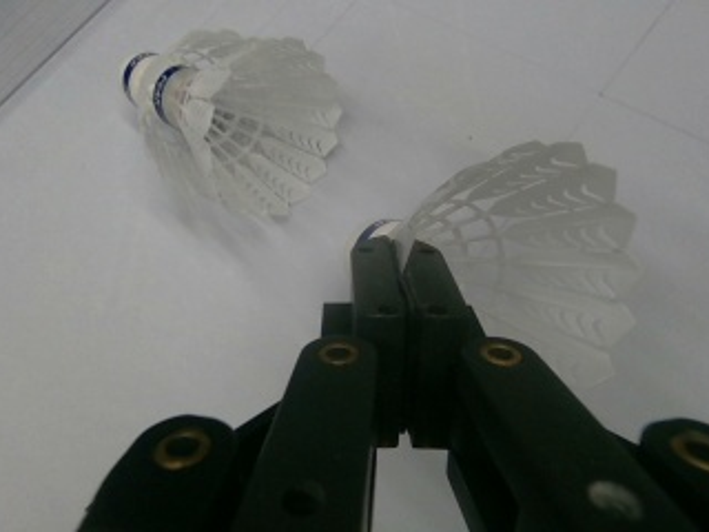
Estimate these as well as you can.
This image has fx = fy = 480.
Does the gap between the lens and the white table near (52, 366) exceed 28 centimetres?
no
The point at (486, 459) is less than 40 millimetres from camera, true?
no
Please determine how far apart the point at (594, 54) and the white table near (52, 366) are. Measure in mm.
About 253 millimetres.
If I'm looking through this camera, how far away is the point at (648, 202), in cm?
Its depth is about 17.0 centimetres.
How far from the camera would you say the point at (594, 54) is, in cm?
It's about 19.5 centimetres away.
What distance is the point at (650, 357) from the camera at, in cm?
It's roughly 15.3 centimetres from the lens.
